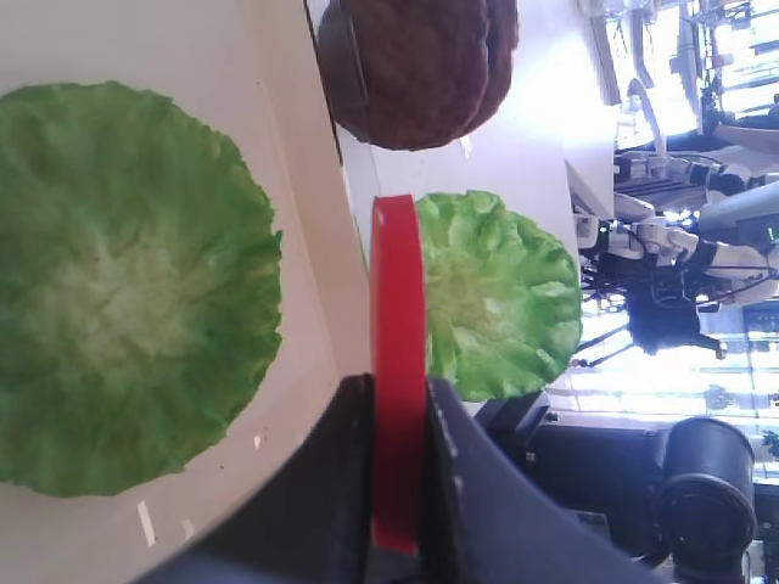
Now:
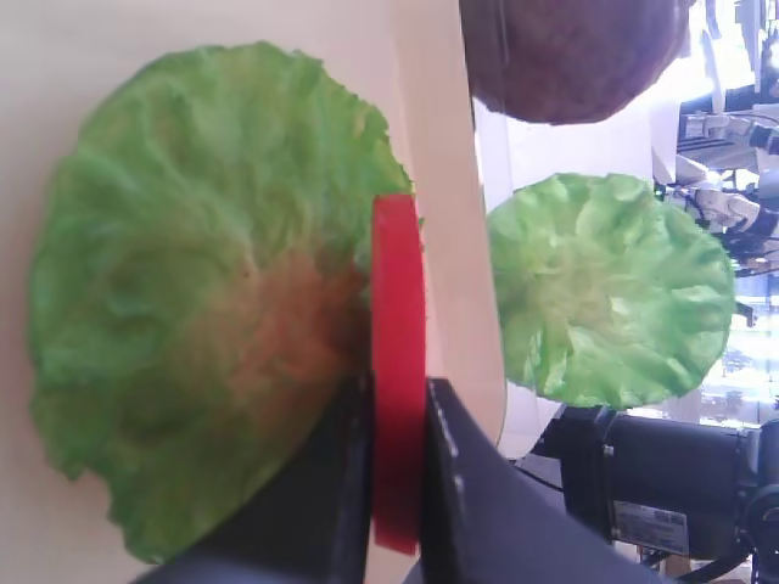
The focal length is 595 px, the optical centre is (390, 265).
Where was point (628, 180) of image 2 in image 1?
[484, 195]
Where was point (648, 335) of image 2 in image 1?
[518, 329]
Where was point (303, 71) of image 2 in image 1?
[153, 105]
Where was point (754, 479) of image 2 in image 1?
[660, 473]
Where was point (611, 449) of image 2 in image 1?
[533, 456]
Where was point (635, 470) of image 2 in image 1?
[557, 476]
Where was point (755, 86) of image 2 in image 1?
[698, 130]
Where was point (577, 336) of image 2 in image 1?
[462, 336]
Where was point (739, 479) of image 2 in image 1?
[647, 475]
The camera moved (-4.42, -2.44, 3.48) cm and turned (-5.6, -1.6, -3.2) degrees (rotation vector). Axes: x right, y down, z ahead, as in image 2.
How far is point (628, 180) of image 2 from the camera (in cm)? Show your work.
Match in image 1: (484, 195)
Lens distortion: small
Without the rotation = (484, 195) rotated by (5.6, 1.6, 3.2) degrees = (508, 141)
Disparity in x = 508 − 628 = -120 px
Pixels from centre = 508 − 390 = 118 px
Depth = (focal length × move right − pixels from centre × move ahead) ÷ disparity = (595 × (-4.42) − 118 × 3.48) ÷ (-120) = (-2629.9 − 410.64) ÷ (-120) = -3040.54 ÷ (-120) = 25.3 cm
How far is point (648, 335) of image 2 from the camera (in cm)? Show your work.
Match in image 1: (518, 329)
Lens distortion: small
Without the rotation = (518, 329) rotated by (5.6, 1.6, 3.2) degrees = (532, 278)
Disparity in x = 532 − 648 = -116 px
Pixels from centre = 532 − 390 = 142 px
Depth = (focal length × move right − pixels from centre × move ahead) ÷ disparity = (595 × (-4.42) − 142 × 3.48) ÷ (-116) = (-2629.9 − 494.16) ÷ (-116) = -3124.06 ÷ (-116) = 26.9 cm
